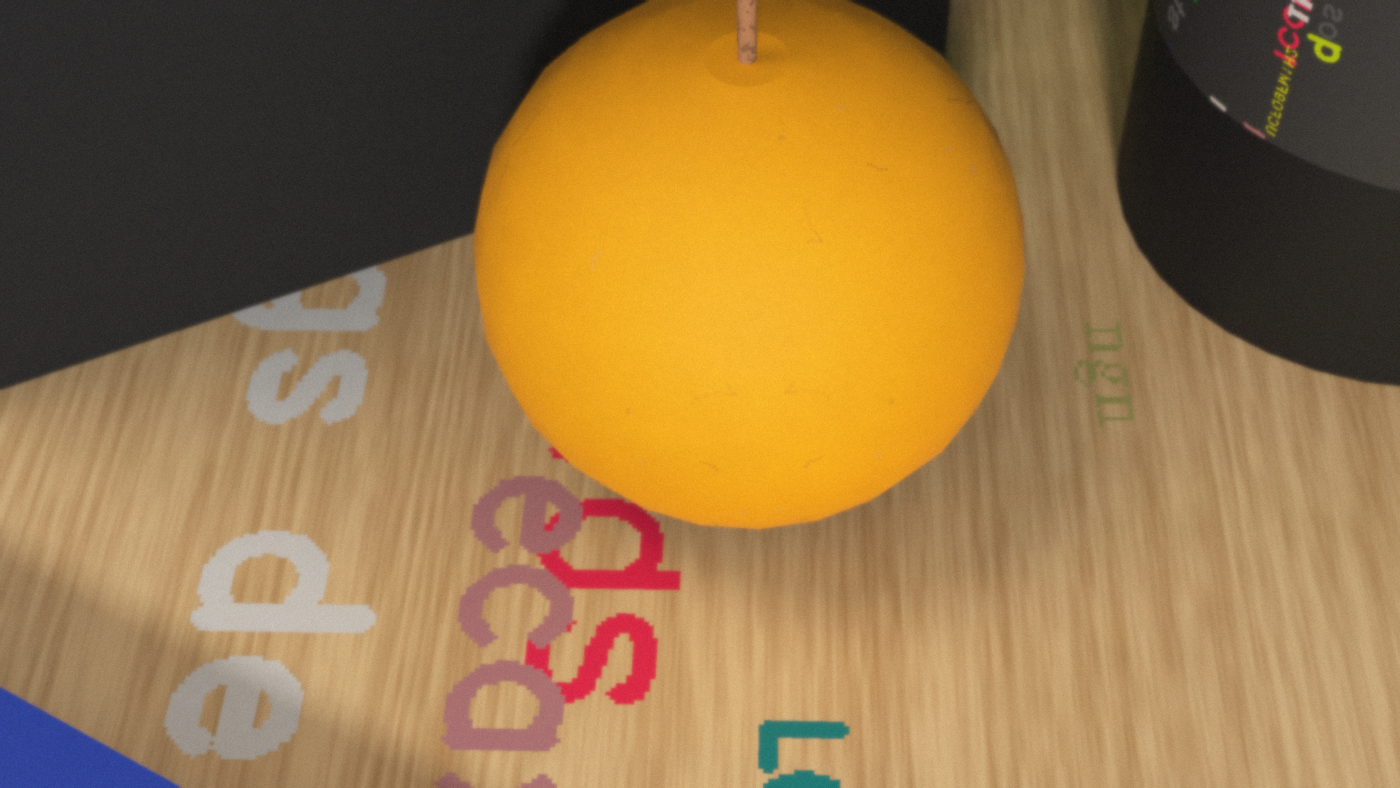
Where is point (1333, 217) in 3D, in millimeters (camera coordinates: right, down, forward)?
(93, -26, 280)

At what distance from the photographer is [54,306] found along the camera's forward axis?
299mm

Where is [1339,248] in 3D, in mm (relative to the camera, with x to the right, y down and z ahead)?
(95, -22, 283)

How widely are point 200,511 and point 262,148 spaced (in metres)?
0.057

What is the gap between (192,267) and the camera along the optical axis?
12.03 inches

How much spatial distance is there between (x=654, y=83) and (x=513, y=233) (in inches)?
1.06

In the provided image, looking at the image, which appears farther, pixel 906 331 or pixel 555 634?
pixel 555 634

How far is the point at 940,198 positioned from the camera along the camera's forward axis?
24.2 centimetres

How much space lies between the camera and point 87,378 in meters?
0.307

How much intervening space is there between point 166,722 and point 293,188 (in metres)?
0.088

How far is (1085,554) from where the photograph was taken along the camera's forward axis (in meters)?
0.280

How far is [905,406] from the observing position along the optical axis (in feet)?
0.805

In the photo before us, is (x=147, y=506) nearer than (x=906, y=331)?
No

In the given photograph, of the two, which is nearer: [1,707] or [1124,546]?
[1,707]

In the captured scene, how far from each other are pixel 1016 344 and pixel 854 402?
7.4 cm

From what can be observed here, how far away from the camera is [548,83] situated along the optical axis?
0.257m

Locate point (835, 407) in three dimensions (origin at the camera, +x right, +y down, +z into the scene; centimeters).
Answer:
(1.7, 0.2, 24.1)

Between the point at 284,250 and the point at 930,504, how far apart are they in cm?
11.3

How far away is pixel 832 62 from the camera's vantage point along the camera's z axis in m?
0.245

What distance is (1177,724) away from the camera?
0.261 meters

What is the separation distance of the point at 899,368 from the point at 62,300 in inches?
5.46
